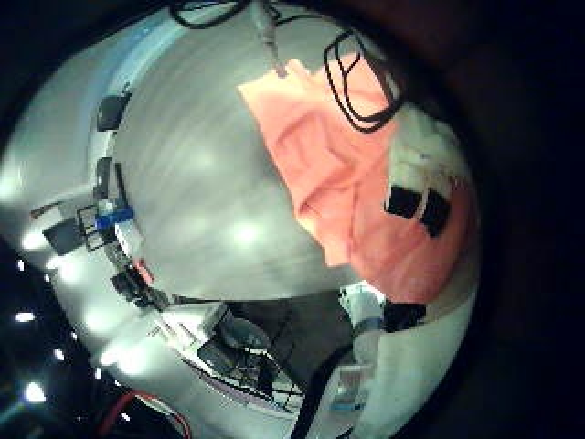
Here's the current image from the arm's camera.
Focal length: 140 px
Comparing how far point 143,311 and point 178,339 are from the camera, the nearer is point 178,339.
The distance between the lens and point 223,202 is 351 mm.
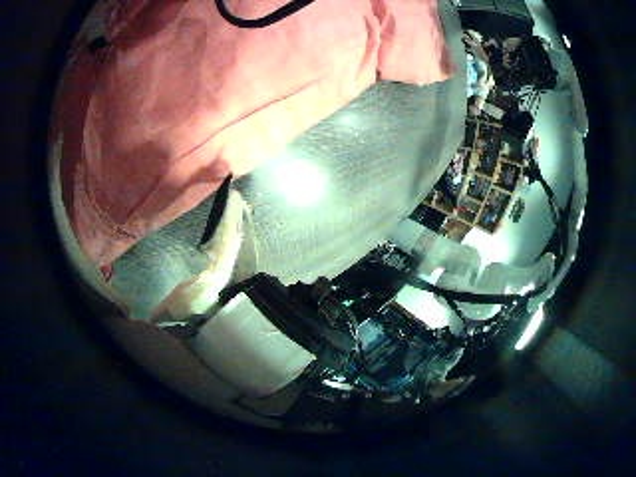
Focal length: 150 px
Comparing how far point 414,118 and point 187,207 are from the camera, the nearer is point 187,207.
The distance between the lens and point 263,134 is 90 mm.
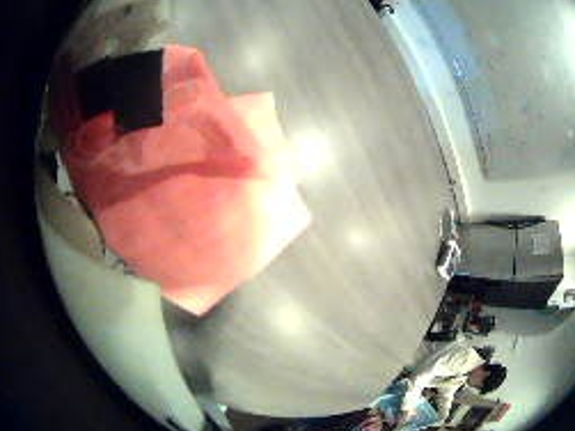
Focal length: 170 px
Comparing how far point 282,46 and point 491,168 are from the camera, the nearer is point 282,46.
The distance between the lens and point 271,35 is 244 mm.
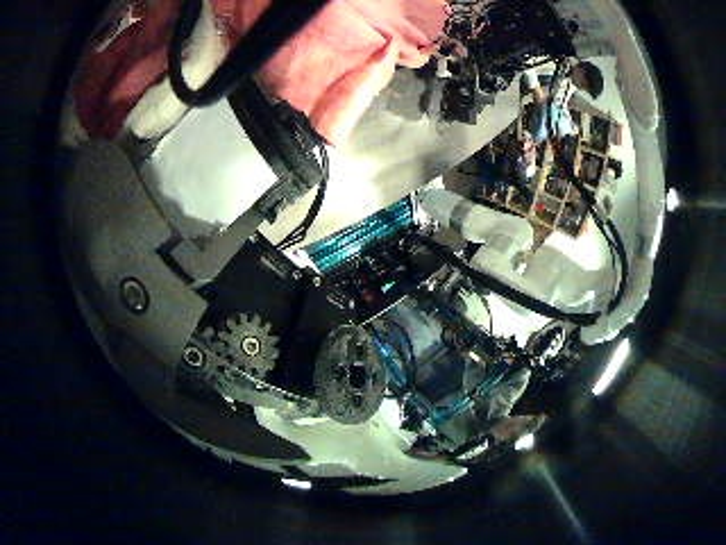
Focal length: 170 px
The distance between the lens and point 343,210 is 294 mm.
